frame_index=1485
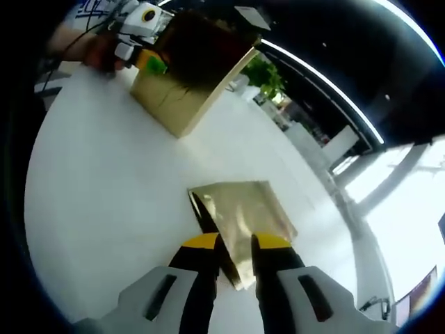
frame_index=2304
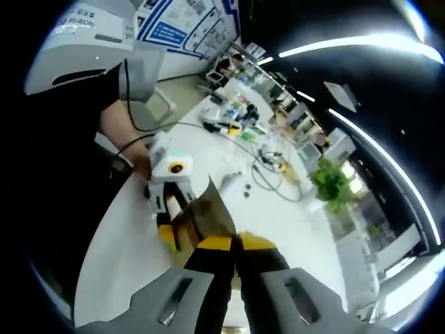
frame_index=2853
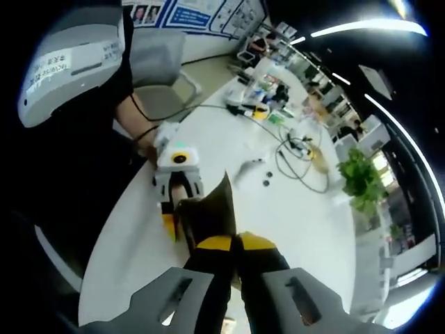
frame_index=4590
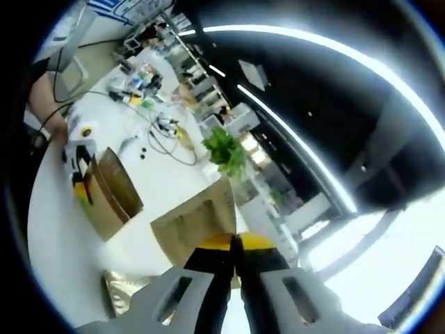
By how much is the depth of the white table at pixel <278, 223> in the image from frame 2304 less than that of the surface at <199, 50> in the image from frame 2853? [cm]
197.5 cm.
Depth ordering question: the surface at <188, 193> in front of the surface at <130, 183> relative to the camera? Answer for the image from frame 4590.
No.
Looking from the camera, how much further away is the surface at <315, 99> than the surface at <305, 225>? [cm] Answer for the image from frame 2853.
74.9 cm.
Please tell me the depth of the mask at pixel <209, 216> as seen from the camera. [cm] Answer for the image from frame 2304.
14.2 cm.
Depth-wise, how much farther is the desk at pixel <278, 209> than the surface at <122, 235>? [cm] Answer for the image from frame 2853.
25.0 cm.
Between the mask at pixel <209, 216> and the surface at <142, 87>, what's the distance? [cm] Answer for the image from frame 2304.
123.8 cm.
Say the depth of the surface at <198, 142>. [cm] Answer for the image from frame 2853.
44.5 cm.
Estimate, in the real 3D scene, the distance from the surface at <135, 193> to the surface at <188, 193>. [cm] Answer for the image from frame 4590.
49.1 cm.
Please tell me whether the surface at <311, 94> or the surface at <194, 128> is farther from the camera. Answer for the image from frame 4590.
The surface at <311, 94>.
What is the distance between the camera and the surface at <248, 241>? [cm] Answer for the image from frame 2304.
9.7 cm.
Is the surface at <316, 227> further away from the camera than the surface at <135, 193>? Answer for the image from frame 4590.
Yes.
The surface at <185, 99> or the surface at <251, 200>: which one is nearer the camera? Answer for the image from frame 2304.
The surface at <251, 200>.
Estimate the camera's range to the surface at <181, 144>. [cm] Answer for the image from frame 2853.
22.7 cm.
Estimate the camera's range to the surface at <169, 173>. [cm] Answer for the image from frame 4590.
62.1 cm.
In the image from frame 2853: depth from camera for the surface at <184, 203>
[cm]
17.3 cm.
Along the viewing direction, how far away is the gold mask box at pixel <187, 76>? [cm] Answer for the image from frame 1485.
14.9 cm.
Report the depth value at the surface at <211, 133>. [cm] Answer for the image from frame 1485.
27.4 cm.
